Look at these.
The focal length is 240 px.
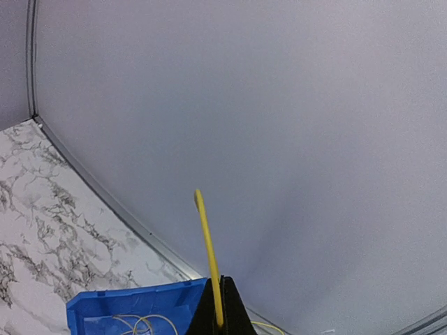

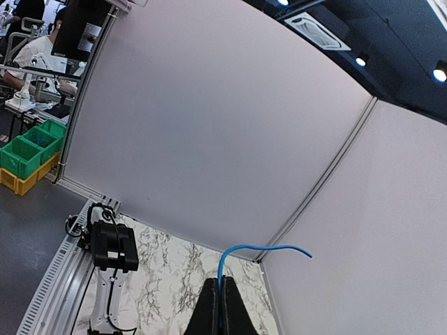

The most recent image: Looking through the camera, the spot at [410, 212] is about 55.4 cm away.
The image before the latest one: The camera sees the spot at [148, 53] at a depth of 33.1 cm.
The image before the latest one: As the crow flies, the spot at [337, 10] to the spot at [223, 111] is 18.5 cm.
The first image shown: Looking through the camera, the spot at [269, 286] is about 39.2 cm away.
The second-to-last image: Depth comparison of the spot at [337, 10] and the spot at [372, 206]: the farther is the spot at [372, 206].
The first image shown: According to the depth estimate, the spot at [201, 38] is 27.9 cm from the camera.
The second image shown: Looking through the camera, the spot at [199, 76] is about 79.4 cm away.
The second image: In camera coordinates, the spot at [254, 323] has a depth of 75.8 cm.
